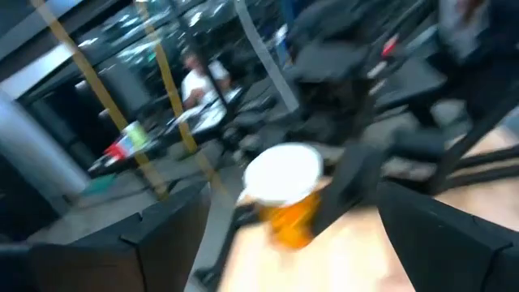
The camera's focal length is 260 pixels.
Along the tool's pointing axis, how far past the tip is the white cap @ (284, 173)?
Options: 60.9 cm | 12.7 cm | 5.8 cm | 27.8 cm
5.8 cm
